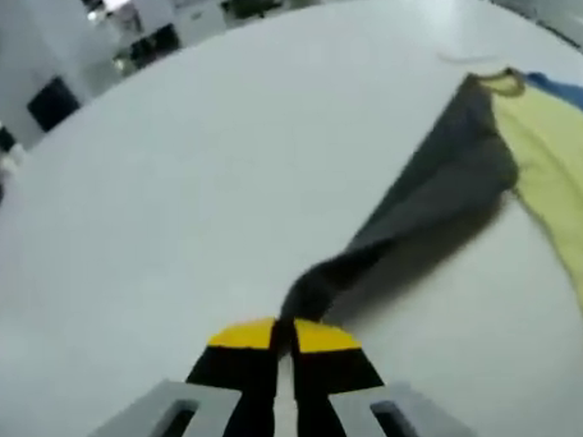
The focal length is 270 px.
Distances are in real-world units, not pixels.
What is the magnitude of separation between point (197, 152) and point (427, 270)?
12.58 inches

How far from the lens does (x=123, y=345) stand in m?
0.218

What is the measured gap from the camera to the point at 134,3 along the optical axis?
51.11 inches

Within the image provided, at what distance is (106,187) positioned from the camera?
372 millimetres

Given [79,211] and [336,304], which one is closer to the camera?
[336,304]

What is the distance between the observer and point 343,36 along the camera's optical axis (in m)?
0.505

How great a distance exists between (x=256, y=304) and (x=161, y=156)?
0.284 meters

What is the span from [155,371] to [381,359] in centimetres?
19.6

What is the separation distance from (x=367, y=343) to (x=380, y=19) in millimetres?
735

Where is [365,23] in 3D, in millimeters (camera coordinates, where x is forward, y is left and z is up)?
(540, -192, 488)

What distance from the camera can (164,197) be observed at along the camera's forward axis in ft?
1.057

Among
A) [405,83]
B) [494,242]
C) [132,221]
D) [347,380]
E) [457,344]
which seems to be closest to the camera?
[347,380]

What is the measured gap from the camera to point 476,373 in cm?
14.7

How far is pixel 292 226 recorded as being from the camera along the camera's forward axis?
0.258m

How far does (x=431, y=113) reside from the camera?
31.0cm

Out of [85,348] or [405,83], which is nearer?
[85,348]

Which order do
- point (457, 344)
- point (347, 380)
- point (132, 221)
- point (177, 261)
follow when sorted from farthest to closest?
1. point (132, 221)
2. point (177, 261)
3. point (457, 344)
4. point (347, 380)

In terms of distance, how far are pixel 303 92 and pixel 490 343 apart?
0.401 meters

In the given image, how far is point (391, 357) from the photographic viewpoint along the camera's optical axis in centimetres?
17.6

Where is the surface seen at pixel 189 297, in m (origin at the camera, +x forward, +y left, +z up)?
(0.237, 0.095, -0.075)

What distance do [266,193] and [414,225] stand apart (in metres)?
0.154

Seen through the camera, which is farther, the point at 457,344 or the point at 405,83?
the point at 405,83

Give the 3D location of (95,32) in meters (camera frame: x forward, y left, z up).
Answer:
(1.348, 1.557, 1.466)
